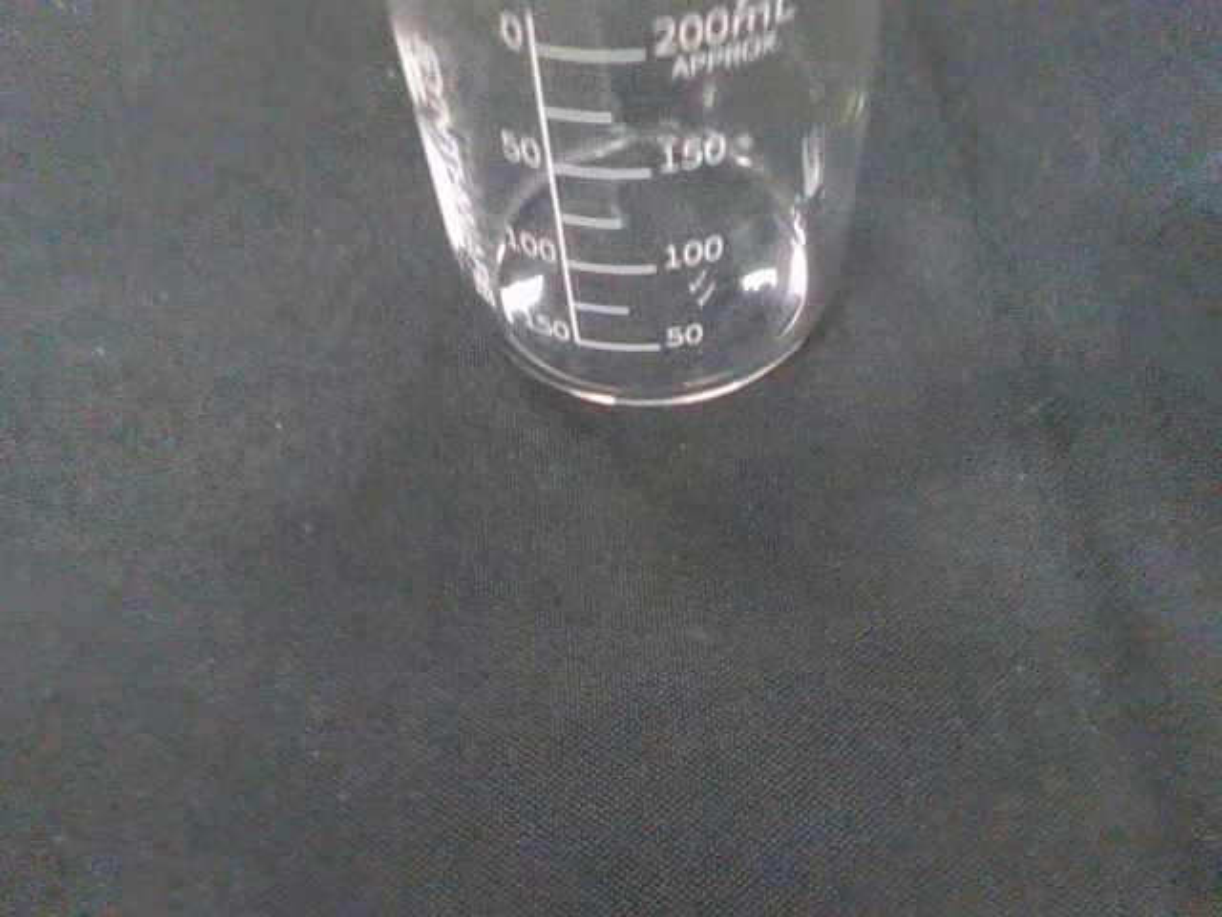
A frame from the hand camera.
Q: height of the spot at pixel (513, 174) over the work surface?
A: Roughly 4.2 centimeters.
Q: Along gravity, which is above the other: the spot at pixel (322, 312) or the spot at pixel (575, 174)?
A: The spot at pixel (575, 174).
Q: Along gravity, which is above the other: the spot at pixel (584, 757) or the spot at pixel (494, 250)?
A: The spot at pixel (494, 250).
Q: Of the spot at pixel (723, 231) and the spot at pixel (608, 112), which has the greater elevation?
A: The spot at pixel (608, 112).
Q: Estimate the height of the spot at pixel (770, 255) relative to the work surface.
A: Roughly 2.2 centimeters.
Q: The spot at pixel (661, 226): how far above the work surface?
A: Roughly 3.5 centimeters.
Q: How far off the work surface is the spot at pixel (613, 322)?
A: Roughly 1.6 centimeters.
